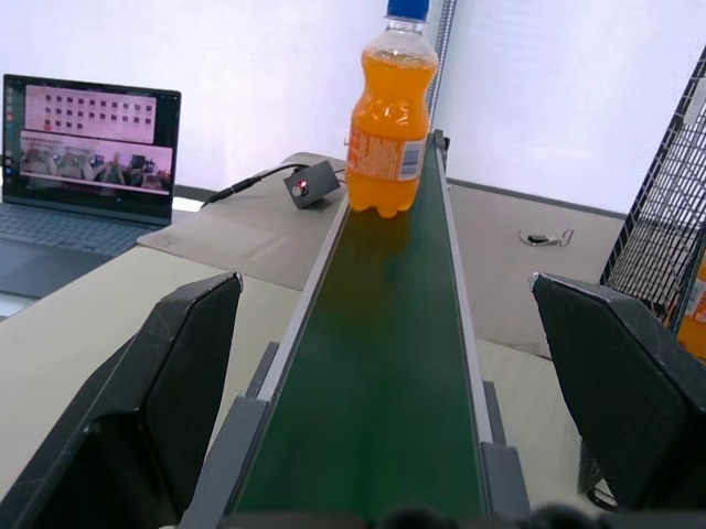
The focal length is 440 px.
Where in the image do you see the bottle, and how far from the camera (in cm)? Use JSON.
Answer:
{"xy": [388, 122], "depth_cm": 31.4}

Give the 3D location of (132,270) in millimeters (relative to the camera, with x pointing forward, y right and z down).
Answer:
(399, -201, 5)

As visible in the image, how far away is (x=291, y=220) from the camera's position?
1.688 ft

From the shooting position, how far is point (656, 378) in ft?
0.209

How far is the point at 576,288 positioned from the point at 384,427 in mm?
103

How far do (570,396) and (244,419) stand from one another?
0.379ft

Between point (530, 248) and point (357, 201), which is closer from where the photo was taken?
point (357, 201)

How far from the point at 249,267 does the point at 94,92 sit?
0.545m

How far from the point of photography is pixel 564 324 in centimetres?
9.1

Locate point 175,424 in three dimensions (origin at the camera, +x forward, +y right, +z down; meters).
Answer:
(0.066, -0.027, 0.025)

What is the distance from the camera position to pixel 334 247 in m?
0.290

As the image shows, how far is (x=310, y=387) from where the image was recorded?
0.584 feet

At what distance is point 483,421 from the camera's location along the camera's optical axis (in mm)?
173

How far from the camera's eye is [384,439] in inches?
6.33

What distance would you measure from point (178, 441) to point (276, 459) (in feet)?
0.294

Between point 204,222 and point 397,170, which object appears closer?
point 397,170

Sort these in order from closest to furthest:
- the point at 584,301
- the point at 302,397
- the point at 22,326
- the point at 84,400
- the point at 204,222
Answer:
1. the point at 84,400
2. the point at 584,301
3. the point at 302,397
4. the point at 22,326
5. the point at 204,222

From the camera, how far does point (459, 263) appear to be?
11.31 inches
